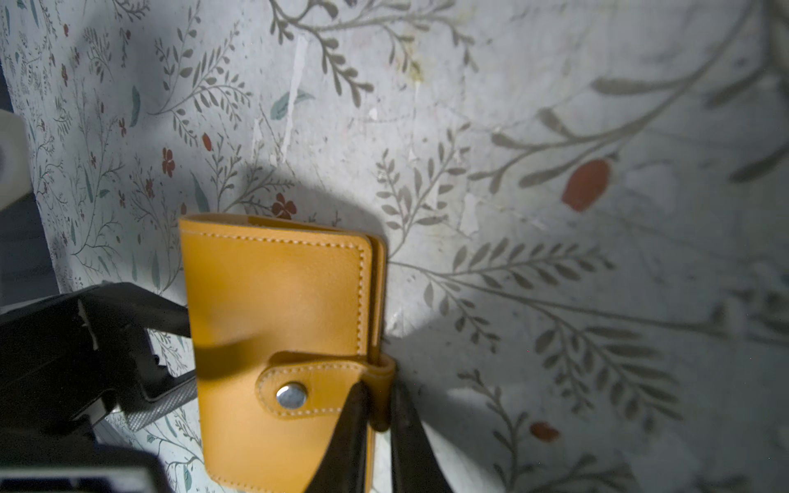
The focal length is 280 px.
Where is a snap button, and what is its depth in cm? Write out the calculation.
Location: (291, 394)
Edge pixels: (275, 395), (306, 395)
Size in the image = 306 − 275 = 31 px
Real size ≈ 1.1 cm
Depth = focal length × real size / size in the image = 280 × 1.1 / 31 = 9.9 cm
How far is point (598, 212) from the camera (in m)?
0.060
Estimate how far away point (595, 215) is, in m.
0.061
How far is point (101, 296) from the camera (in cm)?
13.3
